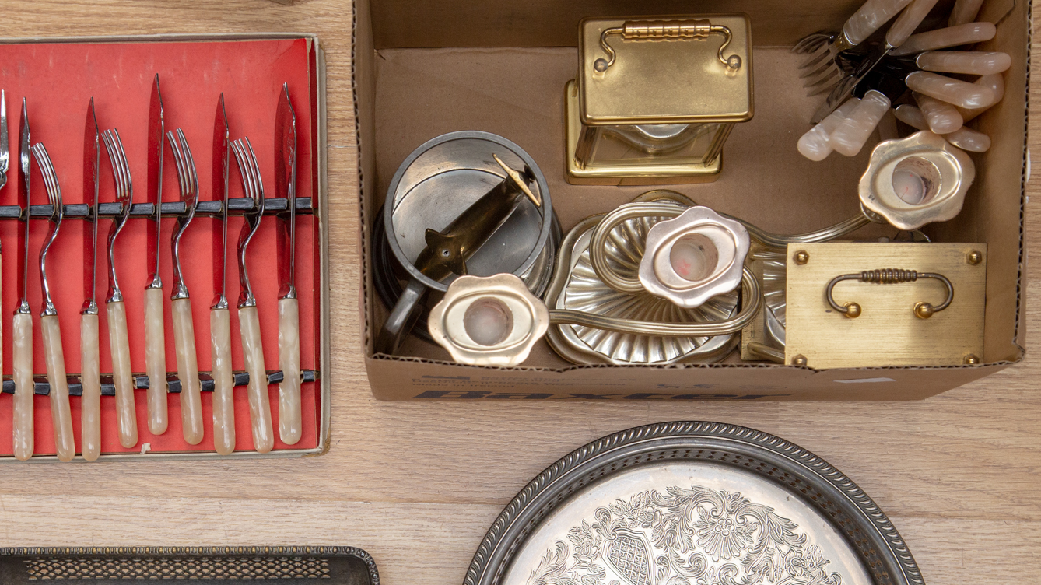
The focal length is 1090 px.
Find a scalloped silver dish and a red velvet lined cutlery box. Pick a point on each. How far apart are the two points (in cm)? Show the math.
Scalloped silver dish: at (625, 306), depth ≈ 65.5 cm
Red velvet lined cutlery box: at (200, 245), depth ≈ 67.0 cm
Offset in the image plane ≈ 26.2 cm
Depth offset = 67.0 − 65.5 = 1.5 cm
Straight-line distance = √(offset in the image plane² + depth offset²) = √(26.2² + 1.5²) = 26.2 cm
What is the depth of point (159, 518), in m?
0.676
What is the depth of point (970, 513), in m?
0.675
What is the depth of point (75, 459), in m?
0.664
